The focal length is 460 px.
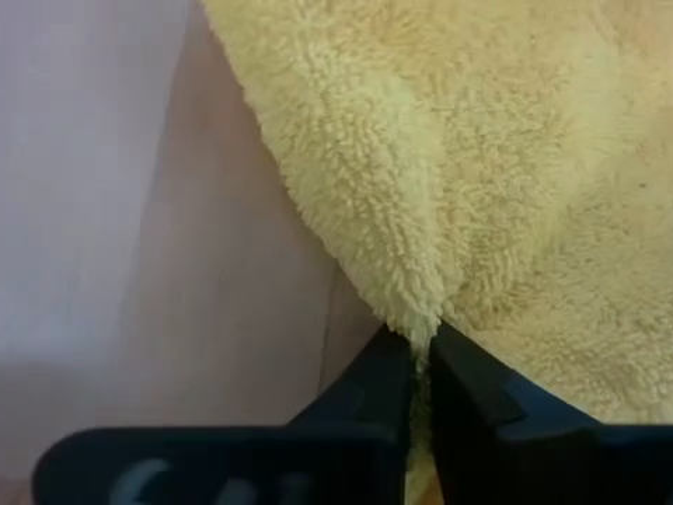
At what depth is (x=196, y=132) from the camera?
10.1 centimetres

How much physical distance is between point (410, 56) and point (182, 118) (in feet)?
0.181

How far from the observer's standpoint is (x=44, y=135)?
0.091 meters

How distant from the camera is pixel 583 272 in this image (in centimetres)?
11.3

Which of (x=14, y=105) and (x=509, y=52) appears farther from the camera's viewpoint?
(x=509, y=52)

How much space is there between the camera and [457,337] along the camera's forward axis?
0.090 metres

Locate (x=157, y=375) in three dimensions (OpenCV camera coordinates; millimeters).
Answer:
(-35, 24, 92)

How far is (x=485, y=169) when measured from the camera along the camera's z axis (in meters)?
0.113

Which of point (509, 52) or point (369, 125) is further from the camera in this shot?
point (509, 52)

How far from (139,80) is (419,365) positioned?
0.272 feet

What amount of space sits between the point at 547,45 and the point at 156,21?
102mm

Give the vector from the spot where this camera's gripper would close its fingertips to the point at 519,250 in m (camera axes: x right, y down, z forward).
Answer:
(0.028, -0.021, 0.002)

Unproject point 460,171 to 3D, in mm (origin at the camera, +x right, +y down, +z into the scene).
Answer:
(31, -20, 110)

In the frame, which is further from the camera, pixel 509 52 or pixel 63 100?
pixel 509 52

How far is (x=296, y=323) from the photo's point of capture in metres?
0.102

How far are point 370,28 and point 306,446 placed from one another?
0.324 feet

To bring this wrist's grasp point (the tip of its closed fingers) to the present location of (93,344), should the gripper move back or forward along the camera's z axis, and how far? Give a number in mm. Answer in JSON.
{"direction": "back", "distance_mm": 19}

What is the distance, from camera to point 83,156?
0.093m

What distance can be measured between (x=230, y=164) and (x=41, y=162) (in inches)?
1.39

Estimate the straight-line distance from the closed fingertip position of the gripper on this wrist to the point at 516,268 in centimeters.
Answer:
3.1

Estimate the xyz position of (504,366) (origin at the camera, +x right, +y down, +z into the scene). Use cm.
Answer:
(2.8, 1.9, 7.4)

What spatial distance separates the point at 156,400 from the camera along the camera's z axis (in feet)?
0.301

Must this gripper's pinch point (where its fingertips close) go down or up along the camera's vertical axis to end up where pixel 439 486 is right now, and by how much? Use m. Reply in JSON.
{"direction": "down", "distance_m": 0.028}

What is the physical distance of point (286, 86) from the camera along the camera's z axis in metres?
0.096

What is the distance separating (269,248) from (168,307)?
24mm
